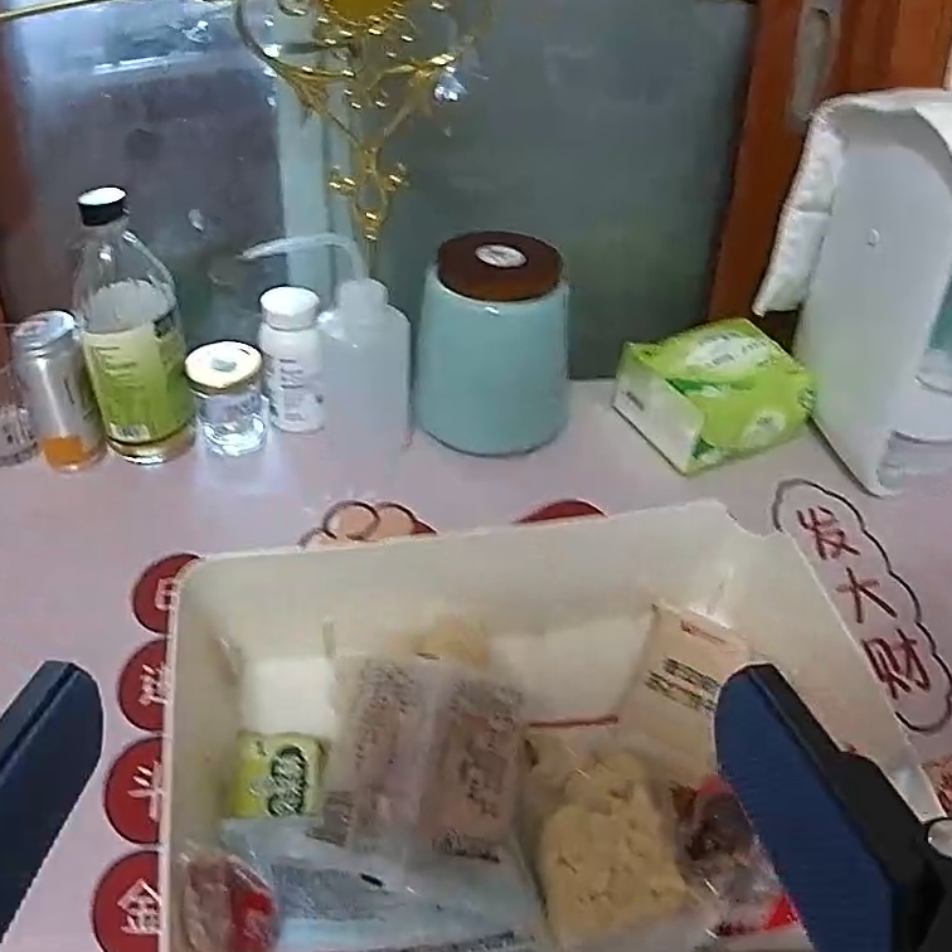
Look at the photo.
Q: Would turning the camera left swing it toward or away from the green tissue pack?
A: Away from.
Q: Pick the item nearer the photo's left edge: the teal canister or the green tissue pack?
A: The teal canister.
